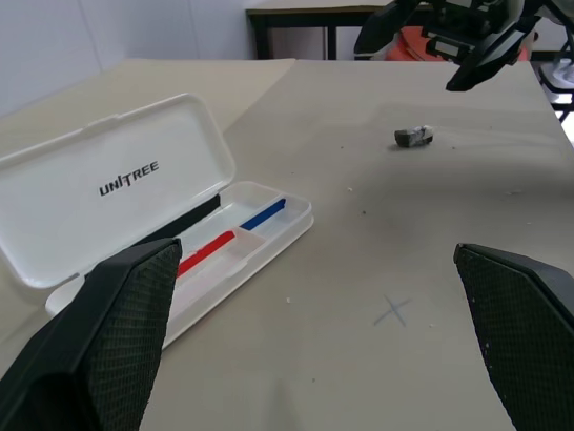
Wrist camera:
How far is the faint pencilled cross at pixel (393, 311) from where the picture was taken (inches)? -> 9.8 inches
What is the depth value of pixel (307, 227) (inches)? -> 12.6 inches
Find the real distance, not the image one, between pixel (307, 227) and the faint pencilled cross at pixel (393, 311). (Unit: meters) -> 0.099 meters
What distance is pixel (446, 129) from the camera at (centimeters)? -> 46.9 centimeters
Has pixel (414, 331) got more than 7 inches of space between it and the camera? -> Yes
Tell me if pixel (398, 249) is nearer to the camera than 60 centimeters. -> Yes
